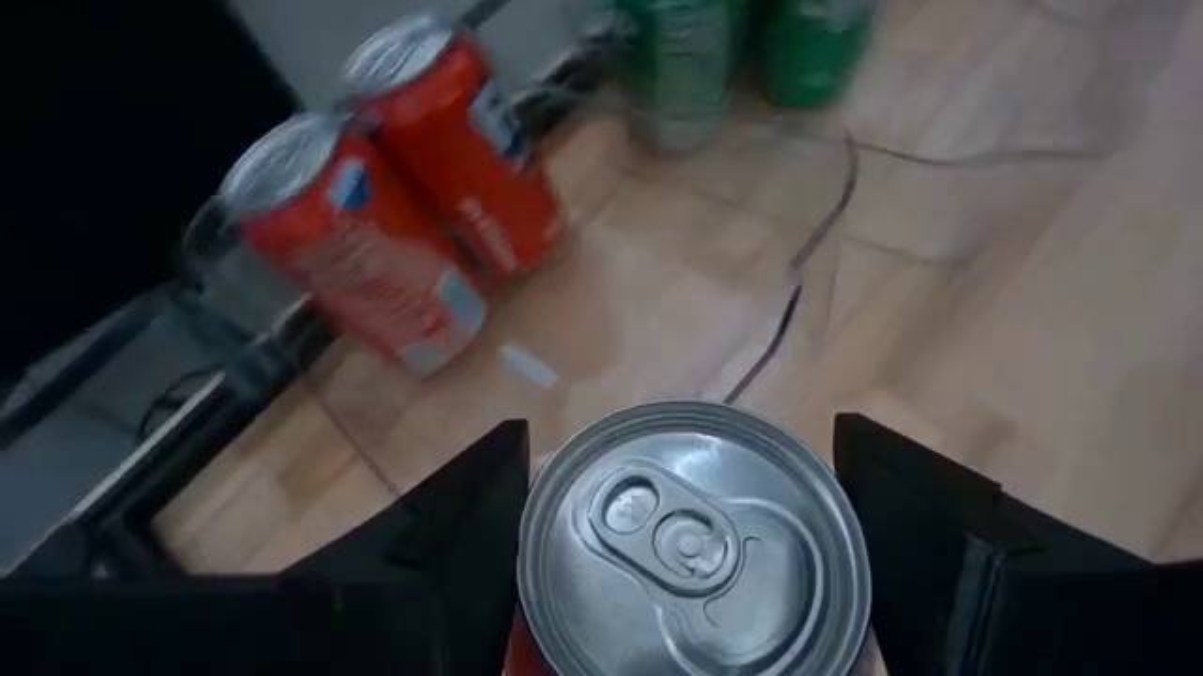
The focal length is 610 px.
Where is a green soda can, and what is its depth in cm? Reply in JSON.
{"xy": [673, 30], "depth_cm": 29.1}
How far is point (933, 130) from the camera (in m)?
0.376
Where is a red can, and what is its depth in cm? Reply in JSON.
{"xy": [420, 81], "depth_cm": 24.6}
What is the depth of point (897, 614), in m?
0.075
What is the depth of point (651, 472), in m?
0.089
